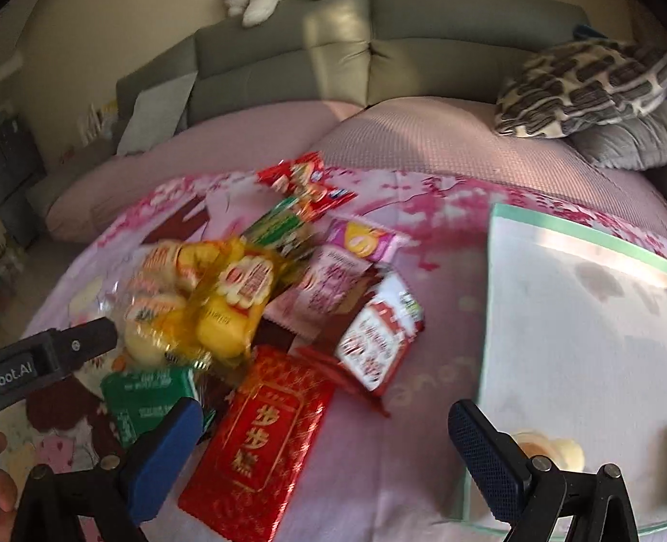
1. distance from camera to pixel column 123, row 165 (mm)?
About 828 millimetres
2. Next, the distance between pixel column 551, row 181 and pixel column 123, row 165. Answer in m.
About 1.197 metres
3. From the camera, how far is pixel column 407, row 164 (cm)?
About 38.1 centimetres
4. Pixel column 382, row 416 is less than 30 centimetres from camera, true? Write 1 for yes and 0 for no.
1
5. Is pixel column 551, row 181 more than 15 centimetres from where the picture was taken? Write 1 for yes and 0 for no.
1
